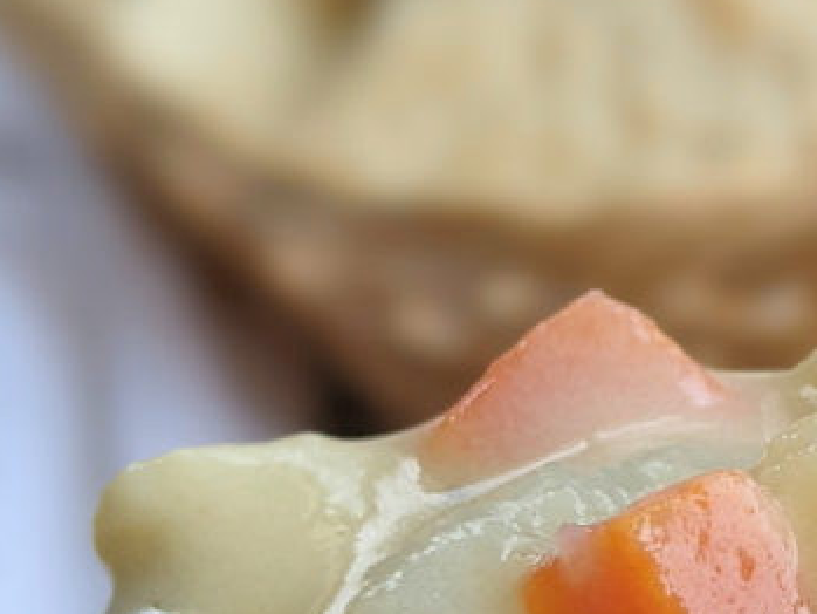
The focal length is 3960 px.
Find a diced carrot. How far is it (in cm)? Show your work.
Pixel: (567, 390)
Edge pixels: (417, 448), (680, 348)
Apparent size = √((680 - 417)² + (448 - 348)²) = 281 px
Actual size ≈ 1.5 cm
Distance from the camera = focal length × actual size / apparent size = 3960 × 1.5 / 281 = 21.1 cm
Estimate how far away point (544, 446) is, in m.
0.21
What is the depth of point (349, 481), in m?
0.21
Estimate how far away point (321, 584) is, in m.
0.20
